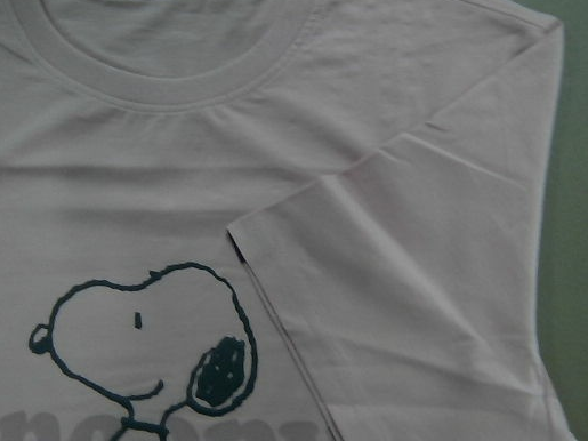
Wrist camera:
Let me know the depth of the spot at x=404, y=157. Report lengths in metres. No need to be exact. Tell me briefly. Answer: The spot at x=404, y=157 sits about 0.28 metres away.
I want to know how far the spot at x=232, y=385 is from the spot at x=203, y=241. Report lengths in metres. No need to be exact. Tell me briefly. Answer: Just about 0.08 metres.
What's the z-distance of the spot at x=112, y=142 from the camera? Report lengths in metres. No need to be exact. Tell me briefly. Answer: The depth is 0.30 metres.
What's the straight distance from the spot at x=112, y=142 over to the spot at x=113, y=401? Report lengths in metres. No need to be exact. Tell me briefly. Answer: Looks like 0.14 metres.
